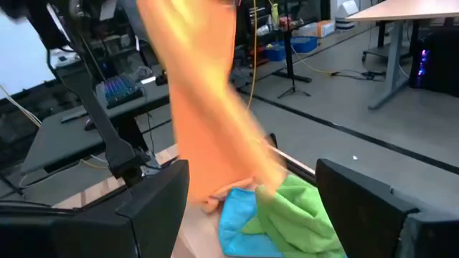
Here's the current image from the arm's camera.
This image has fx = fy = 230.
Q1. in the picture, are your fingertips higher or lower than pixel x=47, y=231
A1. higher

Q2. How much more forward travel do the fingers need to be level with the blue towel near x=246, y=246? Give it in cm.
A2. 26.5 cm

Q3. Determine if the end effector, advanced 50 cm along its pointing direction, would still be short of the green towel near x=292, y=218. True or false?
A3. false

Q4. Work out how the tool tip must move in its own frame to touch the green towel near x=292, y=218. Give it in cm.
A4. right 9.8 cm, then down 25.5 cm, then forward 25.6 cm

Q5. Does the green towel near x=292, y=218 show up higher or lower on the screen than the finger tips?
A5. lower

